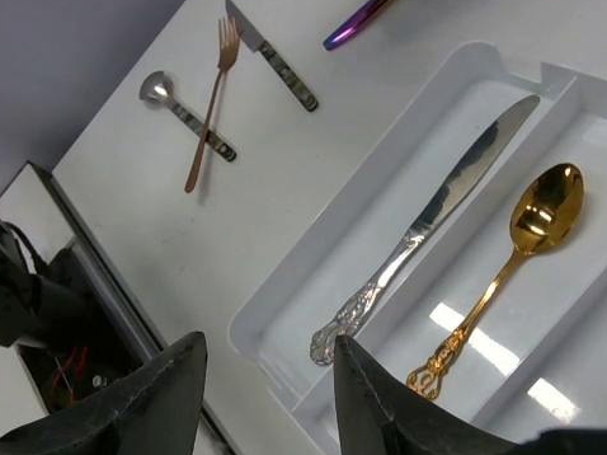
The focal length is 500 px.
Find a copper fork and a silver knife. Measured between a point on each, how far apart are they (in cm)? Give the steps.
Copper fork: pixel (229, 34), depth ≈ 53.2 cm
Silver knife: pixel (474, 164), depth ≈ 33.3 cm
Difference across the image ≈ 26.4 cm
Depth difference = 53.2 - 33.3 = 19.9 cm
Total distance = √(difference across the image² + depth difference²) = √(26.4² + 19.9²) = 33.1 cm
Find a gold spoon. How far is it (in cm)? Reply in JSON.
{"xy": [547, 210], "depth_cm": 27.8}
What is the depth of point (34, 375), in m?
0.499
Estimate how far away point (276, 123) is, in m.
0.450
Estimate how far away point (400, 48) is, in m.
0.405
